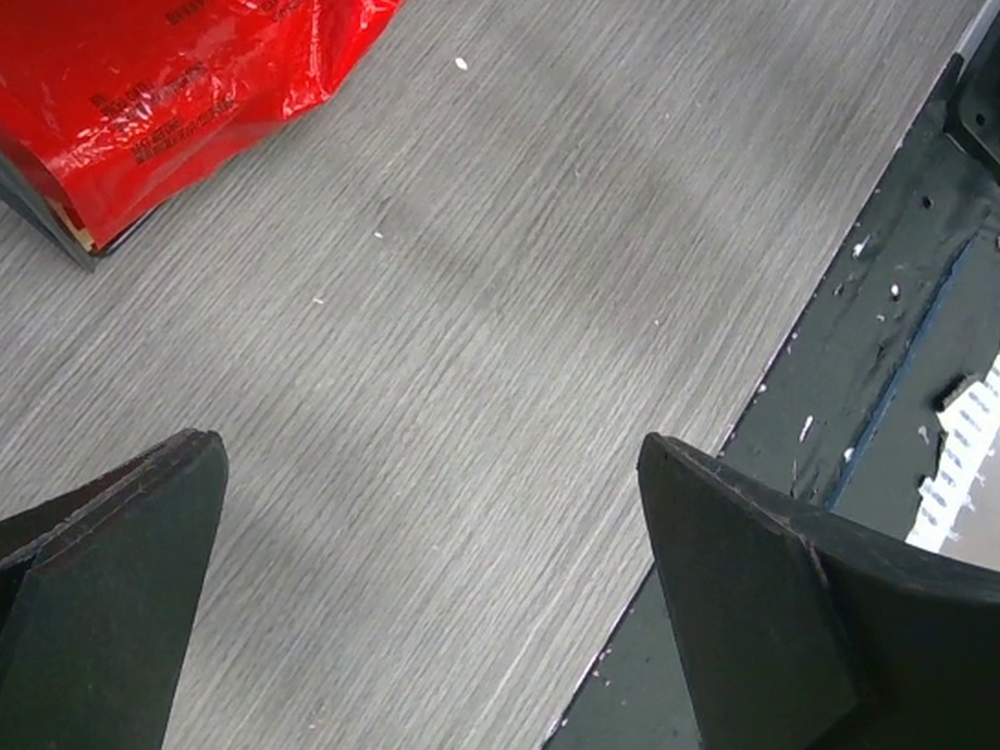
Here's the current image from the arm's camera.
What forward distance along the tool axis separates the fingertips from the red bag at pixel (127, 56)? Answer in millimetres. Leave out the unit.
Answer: 99
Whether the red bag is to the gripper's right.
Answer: Nope.
